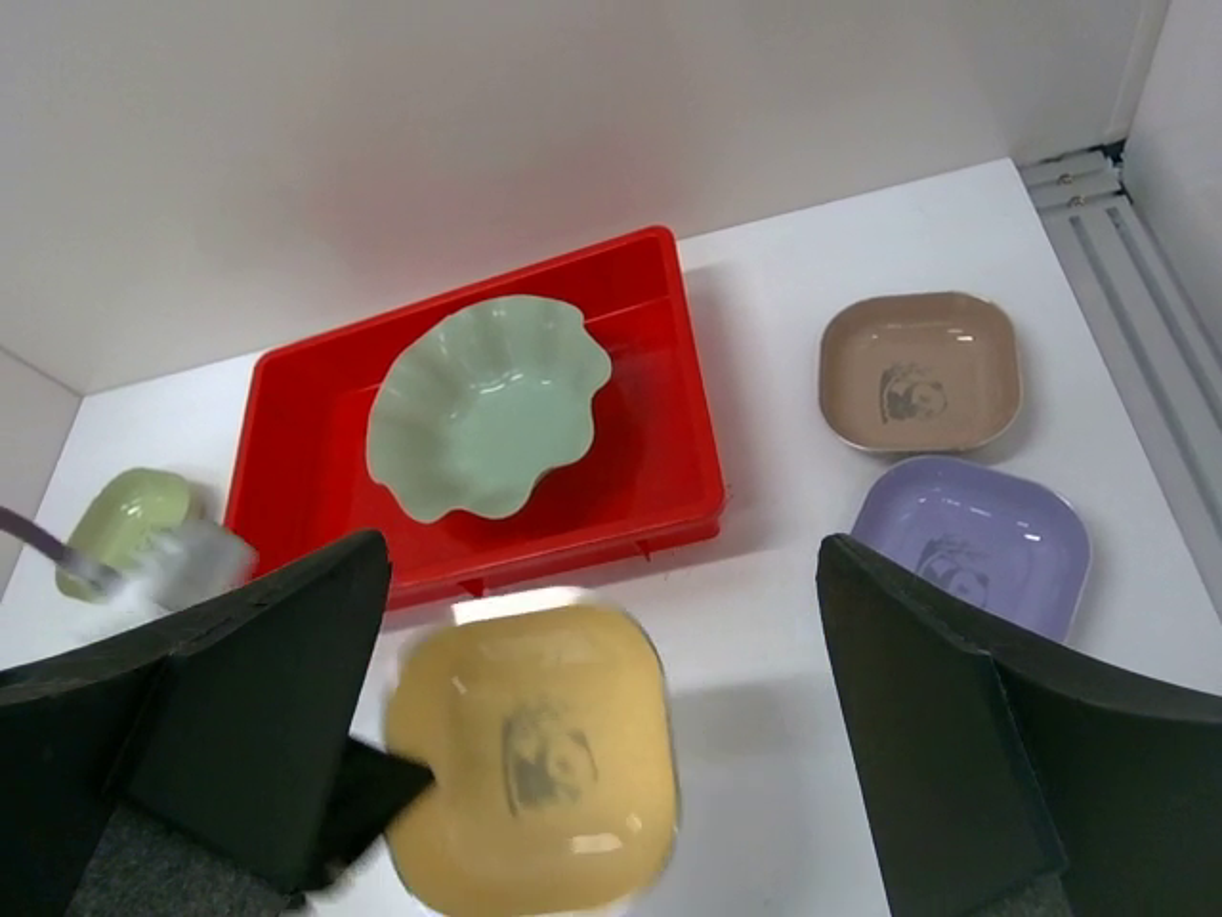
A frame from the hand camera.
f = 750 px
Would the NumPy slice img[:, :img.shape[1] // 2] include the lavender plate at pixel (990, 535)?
no
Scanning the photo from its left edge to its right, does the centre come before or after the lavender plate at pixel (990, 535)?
before
